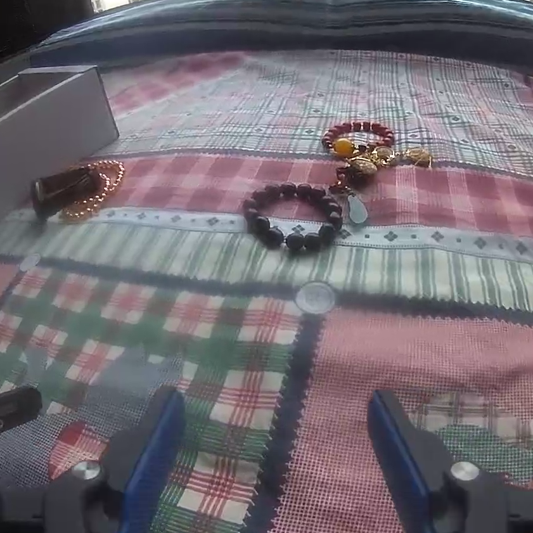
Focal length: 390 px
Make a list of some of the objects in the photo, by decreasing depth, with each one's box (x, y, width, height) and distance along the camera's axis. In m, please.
1. red bead bracelet: [321, 121, 74, 30]; 0.343 m
2. dark bead bracelet: [242, 182, 101, 70]; 0.267 m

